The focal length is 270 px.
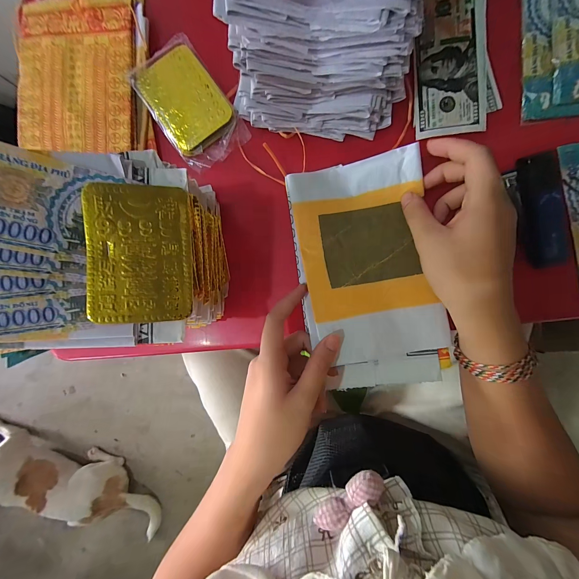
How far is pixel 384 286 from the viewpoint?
251 mm

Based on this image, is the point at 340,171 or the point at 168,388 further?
the point at 168,388

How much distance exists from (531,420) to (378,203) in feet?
0.72

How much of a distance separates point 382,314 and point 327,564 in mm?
190

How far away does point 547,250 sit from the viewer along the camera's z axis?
224 mm

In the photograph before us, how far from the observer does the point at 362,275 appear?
0.25m

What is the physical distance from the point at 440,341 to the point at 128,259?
0.875 feet

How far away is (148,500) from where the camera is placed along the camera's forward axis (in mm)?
836

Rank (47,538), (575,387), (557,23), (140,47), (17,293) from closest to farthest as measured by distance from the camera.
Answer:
(17,293)
(557,23)
(140,47)
(575,387)
(47,538)

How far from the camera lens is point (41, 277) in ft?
0.55

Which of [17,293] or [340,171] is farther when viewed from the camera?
[340,171]

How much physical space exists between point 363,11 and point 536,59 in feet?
0.64

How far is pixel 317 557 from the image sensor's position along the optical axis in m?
0.19

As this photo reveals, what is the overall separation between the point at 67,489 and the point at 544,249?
3.803 ft

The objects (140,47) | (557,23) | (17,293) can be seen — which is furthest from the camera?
(140,47)

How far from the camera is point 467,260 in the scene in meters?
0.20

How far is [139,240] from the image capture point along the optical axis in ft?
0.60

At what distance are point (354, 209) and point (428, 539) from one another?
25.8 centimetres

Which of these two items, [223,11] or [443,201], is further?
[443,201]

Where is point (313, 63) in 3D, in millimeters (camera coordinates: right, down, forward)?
(19, -179, 211)

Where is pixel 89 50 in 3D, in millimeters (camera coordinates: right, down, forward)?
(-212, -254, 283)

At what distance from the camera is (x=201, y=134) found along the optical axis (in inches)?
10.87

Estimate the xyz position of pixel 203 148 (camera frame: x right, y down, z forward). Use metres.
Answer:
(-0.090, -0.147, 0.278)
